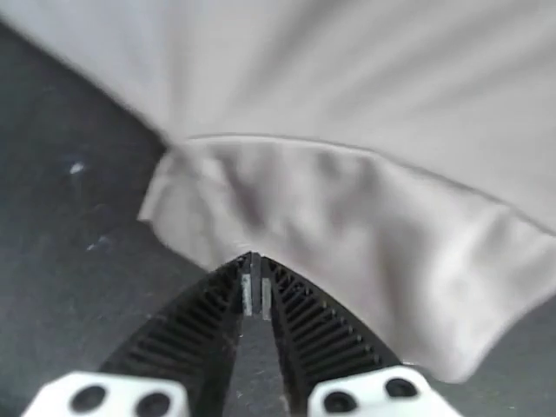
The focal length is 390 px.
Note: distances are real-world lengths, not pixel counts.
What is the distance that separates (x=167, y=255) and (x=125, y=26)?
0.095m

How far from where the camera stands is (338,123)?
0.140m

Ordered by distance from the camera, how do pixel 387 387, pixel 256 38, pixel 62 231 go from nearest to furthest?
pixel 387 387 → pixel 256 38 → pixel 62 231

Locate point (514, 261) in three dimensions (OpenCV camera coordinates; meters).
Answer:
(0.095, 0.023, 0.158)

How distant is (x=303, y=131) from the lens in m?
0.142

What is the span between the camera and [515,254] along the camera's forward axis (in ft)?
0.513

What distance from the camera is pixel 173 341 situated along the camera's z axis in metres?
0.091

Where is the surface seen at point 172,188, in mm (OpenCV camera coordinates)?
(-40, -5, 156)

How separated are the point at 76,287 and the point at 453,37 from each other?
7.46 inches

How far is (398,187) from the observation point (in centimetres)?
14.5

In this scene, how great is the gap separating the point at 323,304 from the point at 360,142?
64 millimetres

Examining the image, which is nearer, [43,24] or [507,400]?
[43,24]

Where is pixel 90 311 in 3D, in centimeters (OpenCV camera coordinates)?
(-9.2, 5.5, 19.8)

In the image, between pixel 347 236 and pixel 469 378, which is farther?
pixel 469 378

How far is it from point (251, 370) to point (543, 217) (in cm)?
15.5

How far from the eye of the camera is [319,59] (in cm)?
13.4

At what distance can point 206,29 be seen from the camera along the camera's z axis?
131 millimetres

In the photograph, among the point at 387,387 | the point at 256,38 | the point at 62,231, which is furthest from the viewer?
the point at 62,231

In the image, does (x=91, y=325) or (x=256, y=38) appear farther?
(x=91, y=325)

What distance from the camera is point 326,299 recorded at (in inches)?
4.24

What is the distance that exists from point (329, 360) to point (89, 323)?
0.159m

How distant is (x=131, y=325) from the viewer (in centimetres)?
20.2

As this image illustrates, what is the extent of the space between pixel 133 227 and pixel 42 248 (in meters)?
0.046
